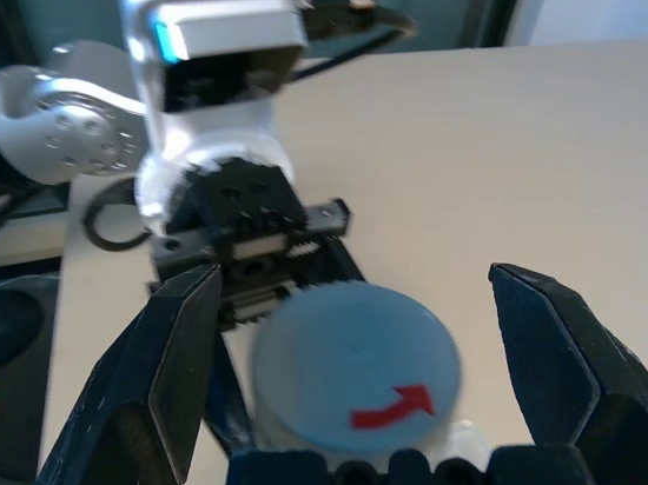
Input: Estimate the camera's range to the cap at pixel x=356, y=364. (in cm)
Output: ~11.1cm
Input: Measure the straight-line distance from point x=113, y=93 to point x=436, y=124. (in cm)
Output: ~47.3cm
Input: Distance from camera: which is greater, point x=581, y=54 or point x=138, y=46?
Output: point x=581, y=54
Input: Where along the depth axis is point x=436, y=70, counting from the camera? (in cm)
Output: ~75.6cm
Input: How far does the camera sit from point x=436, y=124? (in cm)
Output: ~61.5cm
